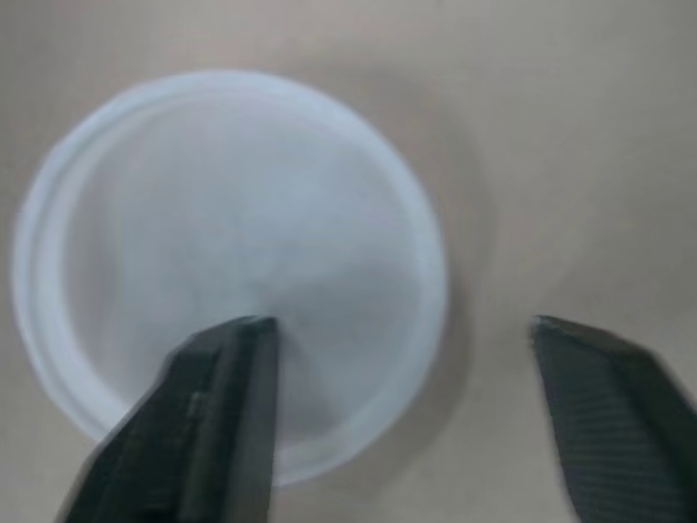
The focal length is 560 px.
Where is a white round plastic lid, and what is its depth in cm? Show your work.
Pixel: (211, 198)
Opposite edges: (18, 216), (442, 321)
Size in the image = √((442 − 18)² + (321 − 216)²) = 437 px
Physical size ≈ 7.4 cm
Distance = focal length × physical size ÷ size in the image = 560 × 7.4 ÷ 437 = 9.5 cm
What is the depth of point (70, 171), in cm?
9.3
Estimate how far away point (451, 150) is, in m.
0.094
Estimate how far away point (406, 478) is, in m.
0.097
